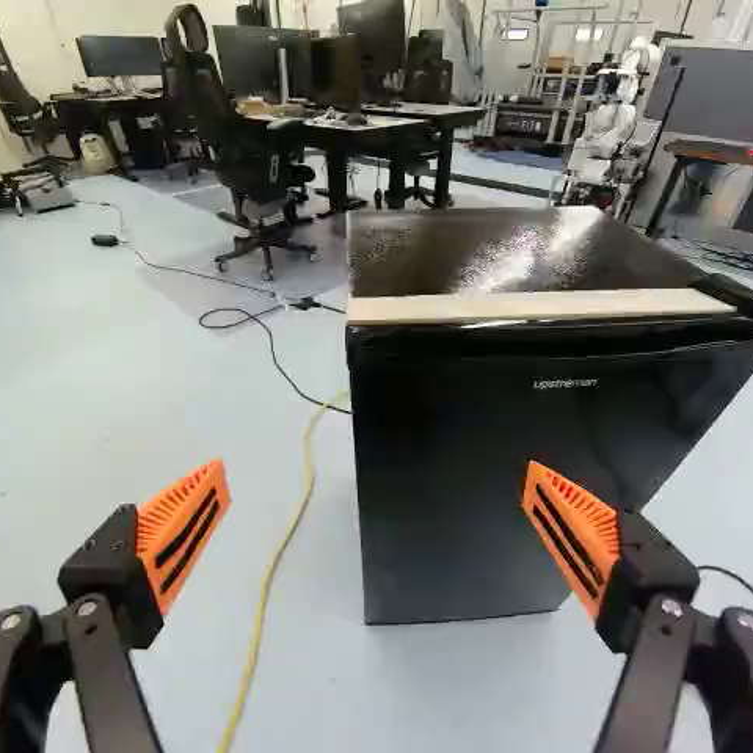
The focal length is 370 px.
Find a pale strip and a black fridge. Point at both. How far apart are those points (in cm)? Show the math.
Pale strip: pixel (535, 306), depth ≈ 40.6 cm
Black fridge: pixel (487, 469), depth ≈ 49.9 cm
Gap across the image ≈ 19.9 cm
Depth gap = 49.9 - 40.6 = 9.3 cm
Straight-line distance = √(gap across the image² + depth gap²) = √(19.9² + 9.3²) = 22.0 cm
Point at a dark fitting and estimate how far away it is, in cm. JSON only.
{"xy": [741, 300], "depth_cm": 40.3}
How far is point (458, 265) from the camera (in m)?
0.48
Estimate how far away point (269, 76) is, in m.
2.09
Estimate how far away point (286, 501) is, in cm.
110.1
